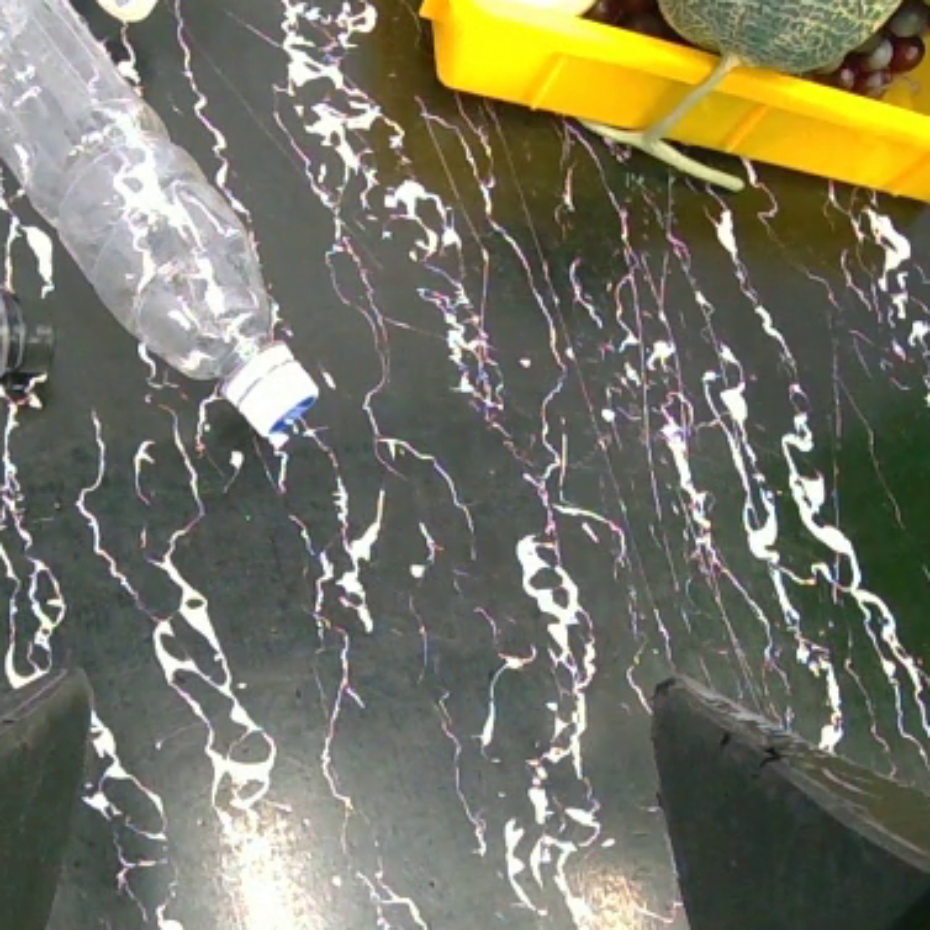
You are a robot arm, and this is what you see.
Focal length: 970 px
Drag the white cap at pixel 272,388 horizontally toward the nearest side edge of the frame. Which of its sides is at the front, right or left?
Left
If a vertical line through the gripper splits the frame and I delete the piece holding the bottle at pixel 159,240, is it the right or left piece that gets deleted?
Left
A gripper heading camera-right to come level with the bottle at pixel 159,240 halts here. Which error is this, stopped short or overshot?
Overshot
